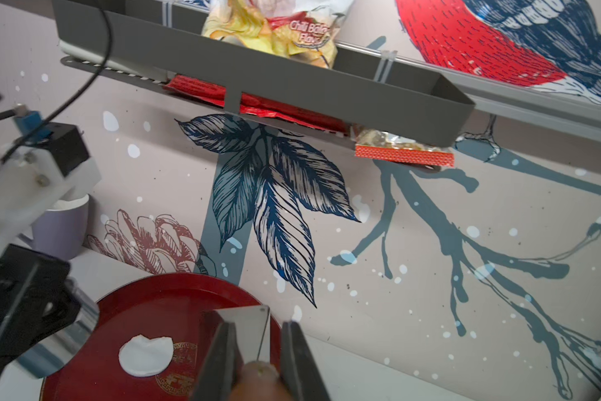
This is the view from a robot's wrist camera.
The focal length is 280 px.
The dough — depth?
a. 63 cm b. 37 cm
b
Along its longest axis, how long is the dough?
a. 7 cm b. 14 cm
a
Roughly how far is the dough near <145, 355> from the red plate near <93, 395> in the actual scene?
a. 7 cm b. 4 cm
a
